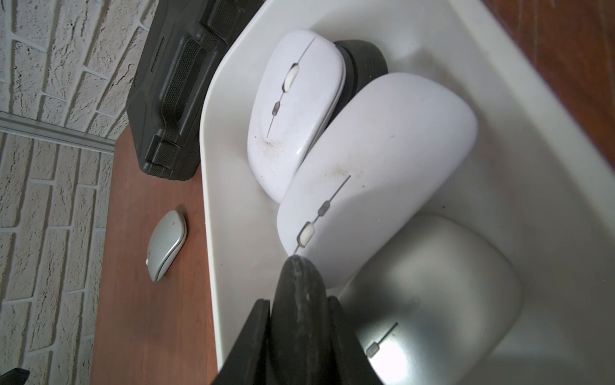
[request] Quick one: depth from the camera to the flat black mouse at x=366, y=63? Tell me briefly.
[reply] Somewhere near 0.130 m.
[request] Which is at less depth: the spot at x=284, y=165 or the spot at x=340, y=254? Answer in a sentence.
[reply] The closer one is the spot at x=340, y=254.
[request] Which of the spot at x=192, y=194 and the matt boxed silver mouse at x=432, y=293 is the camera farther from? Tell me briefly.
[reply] The spot at x=192, y=194, I'd say.
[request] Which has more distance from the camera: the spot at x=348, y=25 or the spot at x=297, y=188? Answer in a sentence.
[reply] That would be the spot at x=348, y=25.
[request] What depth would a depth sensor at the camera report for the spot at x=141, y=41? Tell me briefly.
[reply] Close to 0.420 m.
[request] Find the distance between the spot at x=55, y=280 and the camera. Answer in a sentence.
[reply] It's roughly 0.551 m from the lens.
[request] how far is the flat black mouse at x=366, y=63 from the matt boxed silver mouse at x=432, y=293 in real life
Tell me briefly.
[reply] Approximately 0.121 m.
